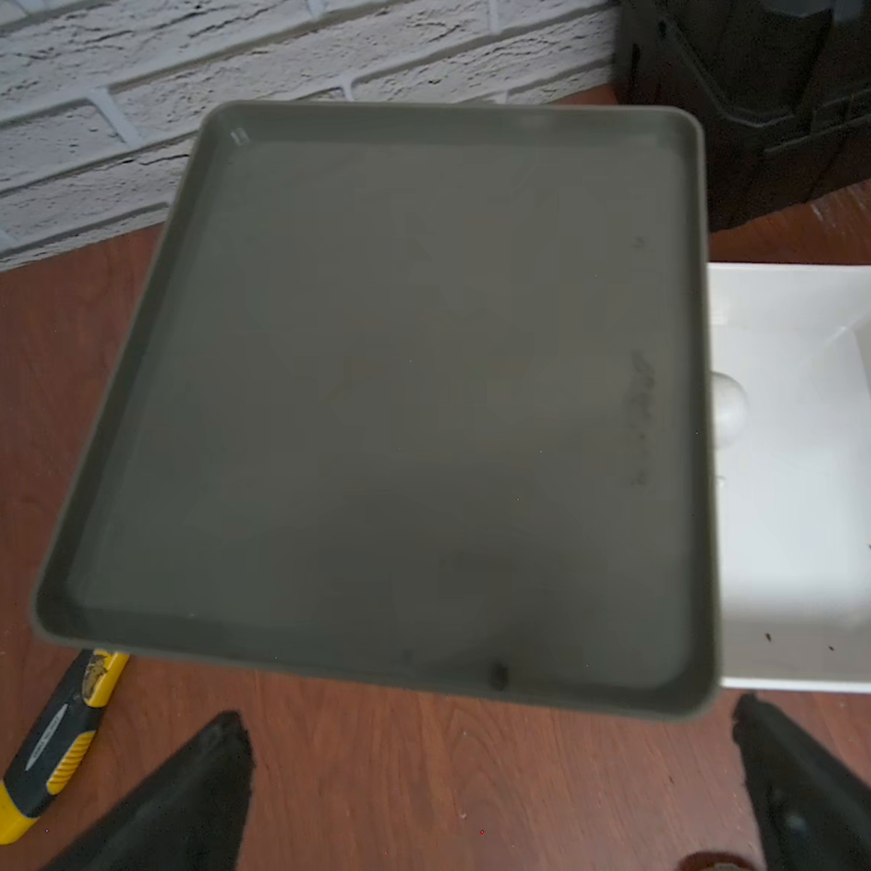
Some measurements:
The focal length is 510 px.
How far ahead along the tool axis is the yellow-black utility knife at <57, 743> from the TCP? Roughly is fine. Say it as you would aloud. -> One hundred forty-three millimetres.
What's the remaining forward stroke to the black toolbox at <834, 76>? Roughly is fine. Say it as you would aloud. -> Three hundred five millimetres.
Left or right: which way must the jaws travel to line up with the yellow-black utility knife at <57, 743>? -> Left.
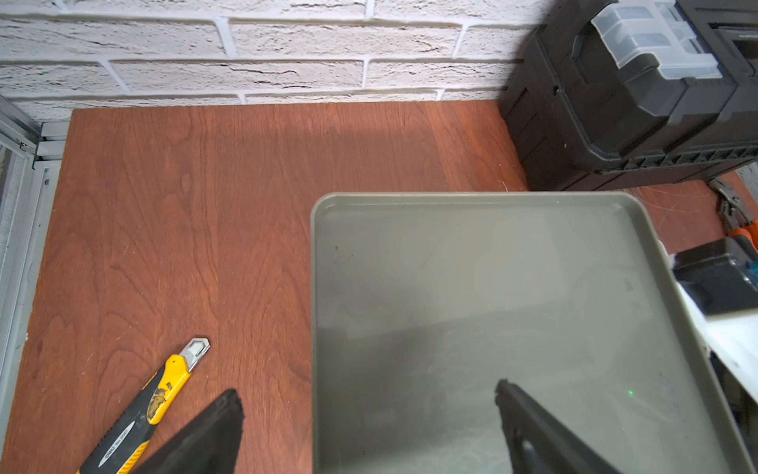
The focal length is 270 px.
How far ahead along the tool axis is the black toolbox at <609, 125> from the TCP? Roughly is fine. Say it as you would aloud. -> Two hundred sixty-four millimetres.
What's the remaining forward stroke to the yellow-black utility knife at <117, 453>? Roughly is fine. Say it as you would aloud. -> Seventy-seven millimetres.
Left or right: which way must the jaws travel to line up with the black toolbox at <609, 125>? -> Right.
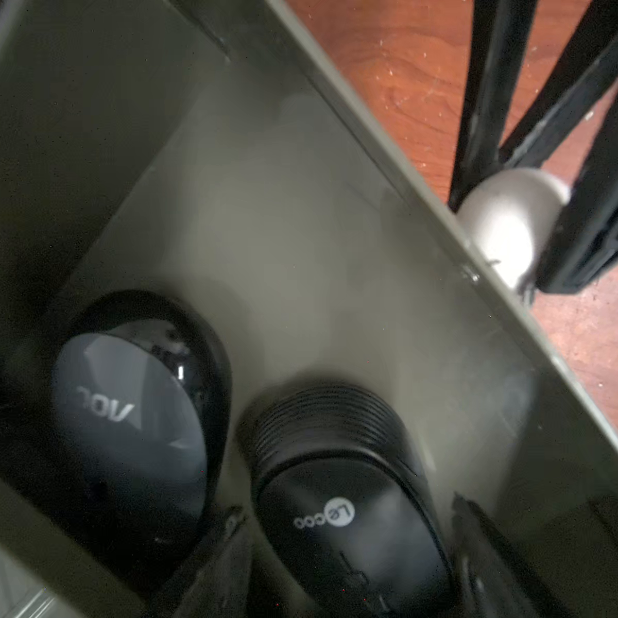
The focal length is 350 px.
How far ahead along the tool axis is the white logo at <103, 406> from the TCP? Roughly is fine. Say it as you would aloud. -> Nineteen millimetres.
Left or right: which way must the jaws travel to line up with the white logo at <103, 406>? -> Left.
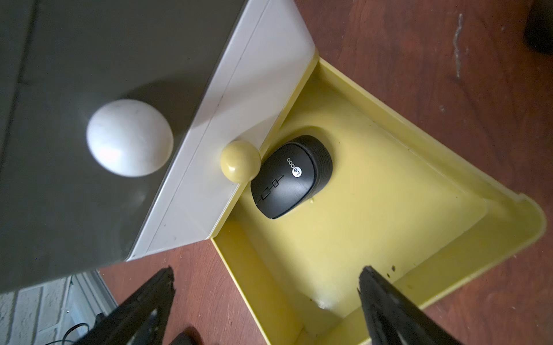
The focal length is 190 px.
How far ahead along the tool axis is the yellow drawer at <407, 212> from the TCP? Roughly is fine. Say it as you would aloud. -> Seventy-four millimetres.
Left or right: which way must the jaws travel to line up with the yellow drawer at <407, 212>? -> Right.
